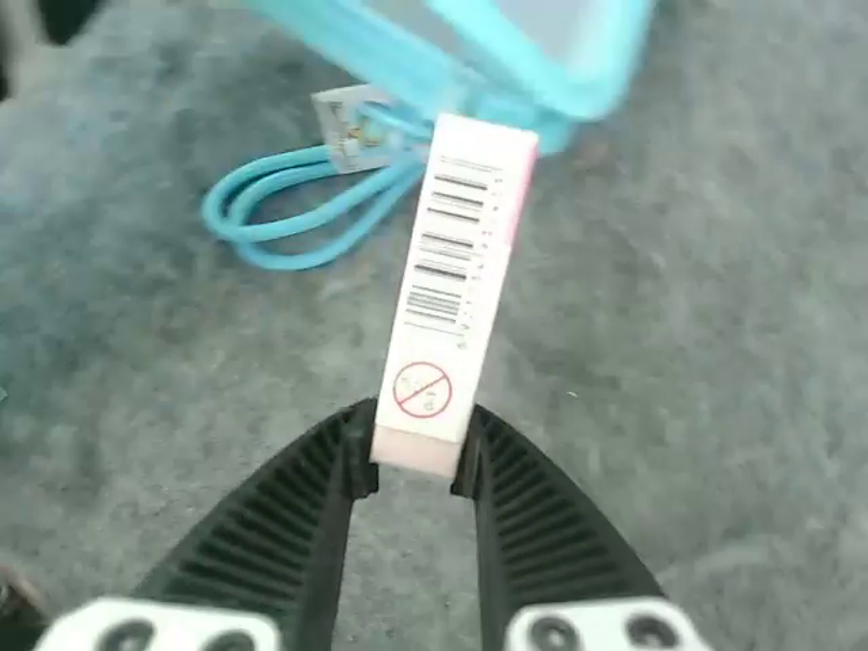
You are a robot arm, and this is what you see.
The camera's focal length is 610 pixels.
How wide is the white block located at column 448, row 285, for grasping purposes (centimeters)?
1.7 centimeters

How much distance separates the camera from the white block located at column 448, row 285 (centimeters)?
10.8 centimeters

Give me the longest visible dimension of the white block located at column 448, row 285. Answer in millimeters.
64 millimeters

